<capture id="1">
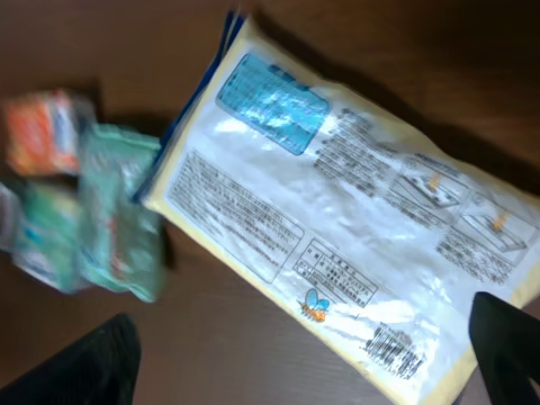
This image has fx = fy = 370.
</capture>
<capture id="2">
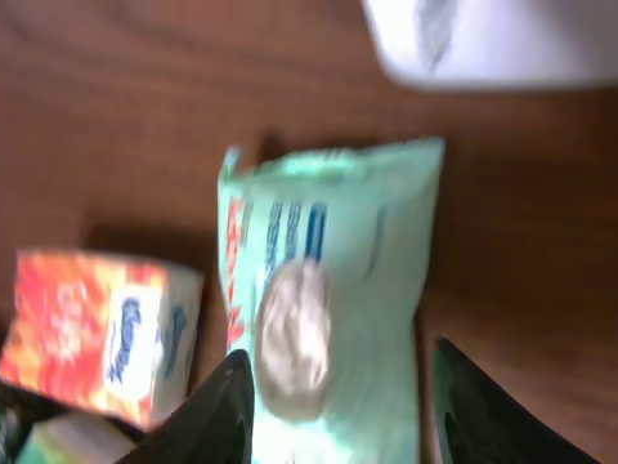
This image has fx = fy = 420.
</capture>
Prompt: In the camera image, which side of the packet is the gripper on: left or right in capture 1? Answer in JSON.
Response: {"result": "left"}

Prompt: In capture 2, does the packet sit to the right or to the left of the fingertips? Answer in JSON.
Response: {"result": "left"}

